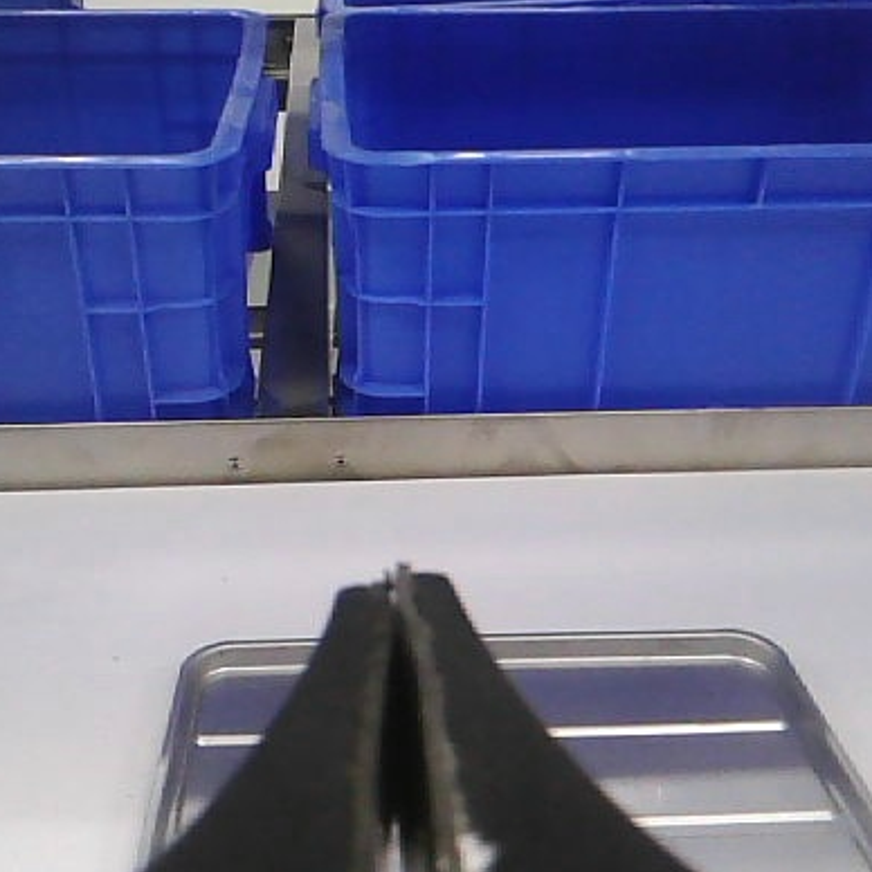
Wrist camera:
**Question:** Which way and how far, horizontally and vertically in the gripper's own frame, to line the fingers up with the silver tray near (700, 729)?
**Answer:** The gripper should go 115 mm to the right and 196 mm down.

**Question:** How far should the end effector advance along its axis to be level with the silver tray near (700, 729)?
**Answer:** Around 231 mm to go.

